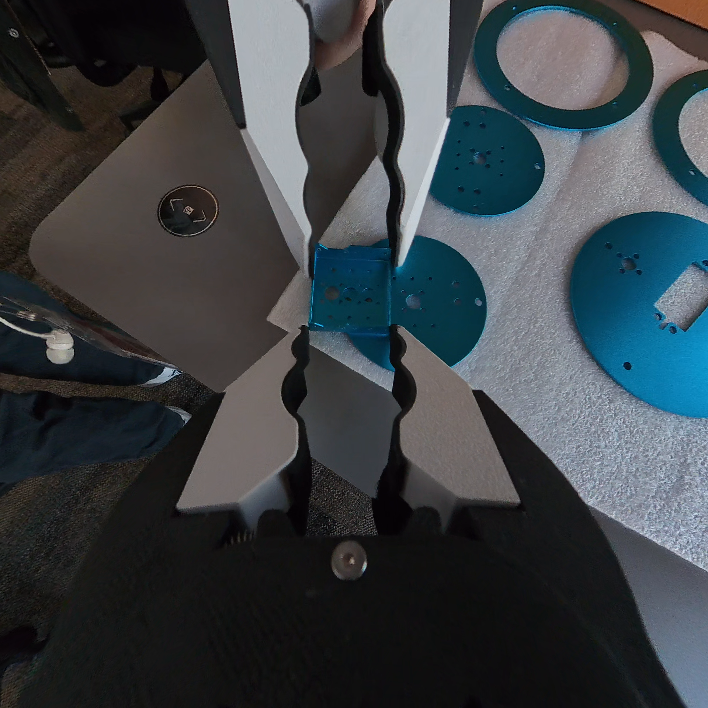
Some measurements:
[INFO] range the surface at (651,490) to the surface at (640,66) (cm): 27
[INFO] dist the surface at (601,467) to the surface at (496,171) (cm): 17
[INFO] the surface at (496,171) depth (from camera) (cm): 18
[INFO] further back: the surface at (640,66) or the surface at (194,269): surface at (640,66)
